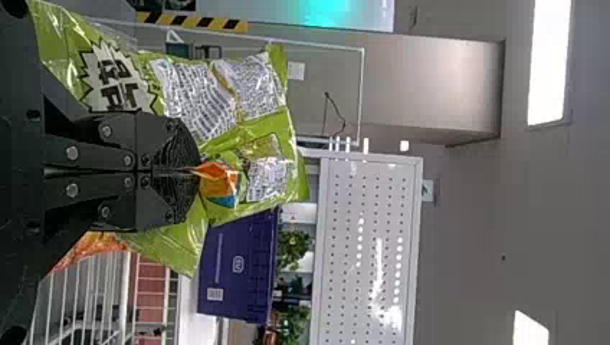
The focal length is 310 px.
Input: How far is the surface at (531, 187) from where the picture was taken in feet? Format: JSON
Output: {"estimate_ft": 6.4}
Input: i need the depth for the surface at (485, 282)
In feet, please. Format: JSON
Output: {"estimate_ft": 7.6}
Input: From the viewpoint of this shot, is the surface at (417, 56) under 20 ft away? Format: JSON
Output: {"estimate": true}
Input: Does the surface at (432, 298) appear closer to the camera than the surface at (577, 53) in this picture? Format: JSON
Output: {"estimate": false}
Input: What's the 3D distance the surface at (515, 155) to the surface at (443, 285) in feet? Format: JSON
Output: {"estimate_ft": 4.8}
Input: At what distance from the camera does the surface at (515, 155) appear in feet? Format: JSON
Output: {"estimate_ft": 6.9}
